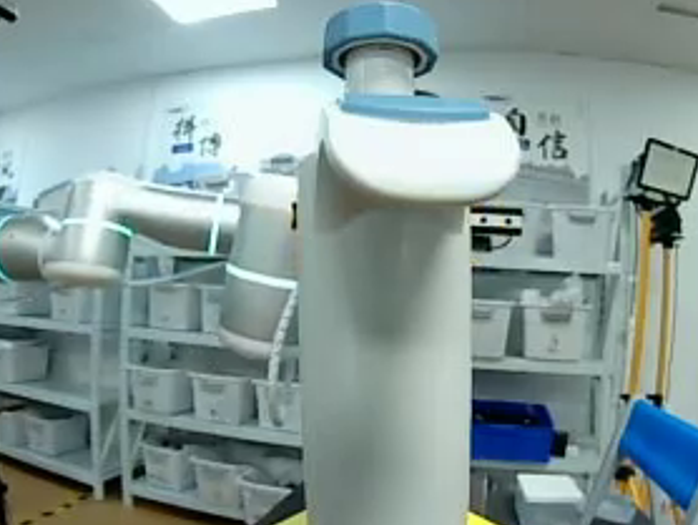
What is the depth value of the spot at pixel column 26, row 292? roughly 292.6 cm
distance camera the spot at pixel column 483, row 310 roughly 202.5 cm
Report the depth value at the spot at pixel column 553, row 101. roughly 266.5 cm
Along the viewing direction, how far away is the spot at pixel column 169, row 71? roughly 329.4 cm
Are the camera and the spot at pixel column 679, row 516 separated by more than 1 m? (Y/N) Y
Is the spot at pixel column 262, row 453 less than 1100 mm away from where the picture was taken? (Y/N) N
